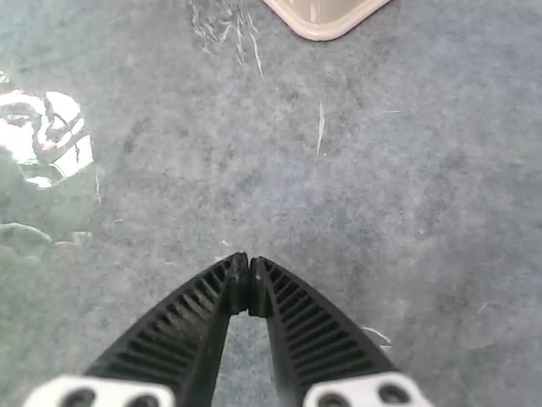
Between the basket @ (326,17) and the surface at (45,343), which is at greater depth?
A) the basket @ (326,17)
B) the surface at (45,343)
A) the basket @ (326,17)
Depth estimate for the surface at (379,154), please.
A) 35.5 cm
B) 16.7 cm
B) 16.7 cm
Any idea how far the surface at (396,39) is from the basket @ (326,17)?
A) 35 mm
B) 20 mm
A) 35 mm
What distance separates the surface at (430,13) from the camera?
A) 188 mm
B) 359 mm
A) 188 mm
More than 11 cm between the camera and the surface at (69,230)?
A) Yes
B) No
A) Yes
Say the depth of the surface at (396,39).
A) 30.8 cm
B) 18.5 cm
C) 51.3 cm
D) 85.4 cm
B) 18.5 cm
